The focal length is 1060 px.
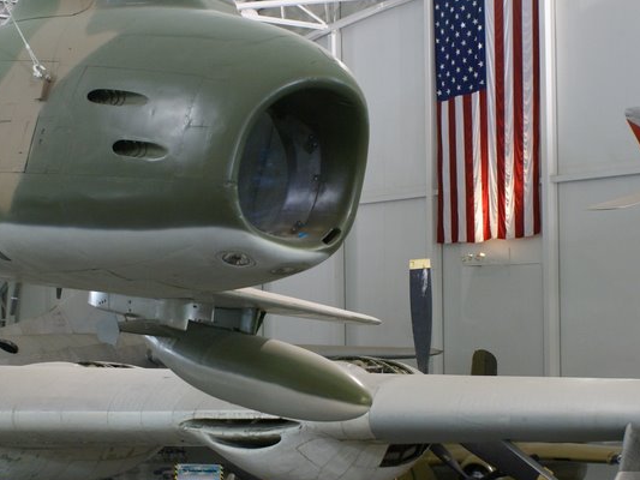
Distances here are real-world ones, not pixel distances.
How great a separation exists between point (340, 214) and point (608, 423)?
15.1 ft

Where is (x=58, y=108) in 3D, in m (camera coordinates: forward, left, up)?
(4.18, 1.02, 0.51)

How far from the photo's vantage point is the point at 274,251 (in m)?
3.96

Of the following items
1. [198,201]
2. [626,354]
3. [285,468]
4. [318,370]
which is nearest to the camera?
[198,201]

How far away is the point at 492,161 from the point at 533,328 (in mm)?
3603

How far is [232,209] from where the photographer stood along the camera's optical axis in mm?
3813

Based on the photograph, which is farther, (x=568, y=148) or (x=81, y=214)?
(x=568, y=148)

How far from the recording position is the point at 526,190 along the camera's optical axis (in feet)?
71.7

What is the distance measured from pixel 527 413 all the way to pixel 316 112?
4.53 meters

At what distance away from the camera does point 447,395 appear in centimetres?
834

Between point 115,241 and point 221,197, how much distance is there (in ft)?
1.58

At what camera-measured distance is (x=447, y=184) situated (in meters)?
23.2

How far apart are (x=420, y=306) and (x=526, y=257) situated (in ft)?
35.4

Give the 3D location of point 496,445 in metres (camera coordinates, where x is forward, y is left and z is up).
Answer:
(11.19, -1.88, -2.20)

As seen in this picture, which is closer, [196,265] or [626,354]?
[196,265]

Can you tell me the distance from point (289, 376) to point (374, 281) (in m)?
20.8

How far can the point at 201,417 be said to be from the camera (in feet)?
29.7

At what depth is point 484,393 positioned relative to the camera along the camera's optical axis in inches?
327

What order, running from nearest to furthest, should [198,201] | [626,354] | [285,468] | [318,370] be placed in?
[198,201], [318,370], [285,468], [626,354]

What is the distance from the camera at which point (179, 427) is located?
30.0 ft

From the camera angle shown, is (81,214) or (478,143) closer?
(81,214)

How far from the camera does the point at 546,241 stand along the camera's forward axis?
21513 mm

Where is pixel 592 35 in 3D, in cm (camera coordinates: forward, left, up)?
(2130, -542, 406)
